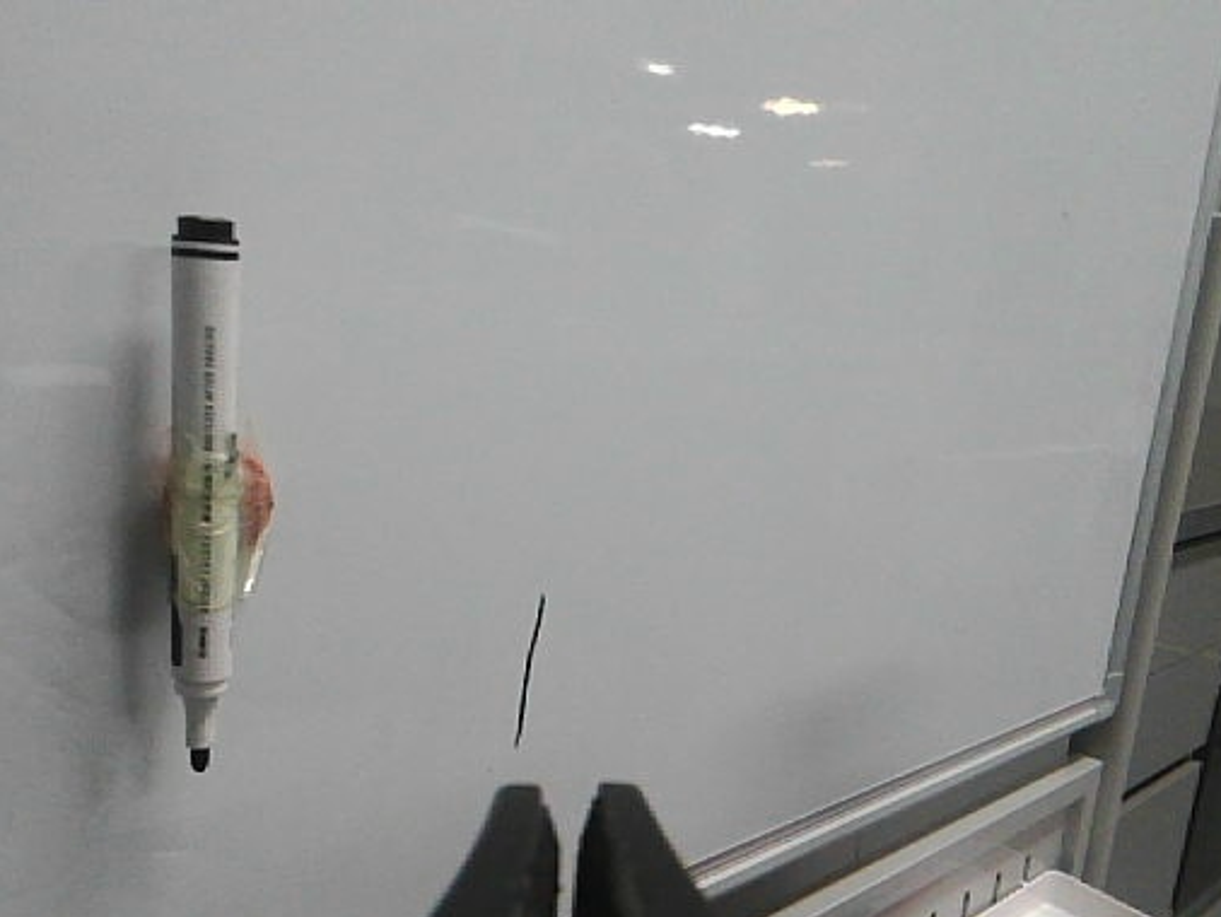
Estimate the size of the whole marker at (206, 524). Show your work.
Actual size ≈ 13.5 cm
Edges: (206, 218), (206, 766)
Apparent size = 766 − 218 = 548 px
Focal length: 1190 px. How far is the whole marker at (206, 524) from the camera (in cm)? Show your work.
Distance = focal length × actual size / apparent size = 1190 × 13.5 / 548 = 29.3 cm
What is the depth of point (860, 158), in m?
0.476
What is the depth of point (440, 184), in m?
0.338
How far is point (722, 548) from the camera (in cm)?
47.0
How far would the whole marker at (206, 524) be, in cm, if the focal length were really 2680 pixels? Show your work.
Distance = focal length × actual size / apparent size = 2680 × 13.5 / 548 = 66.0 cm
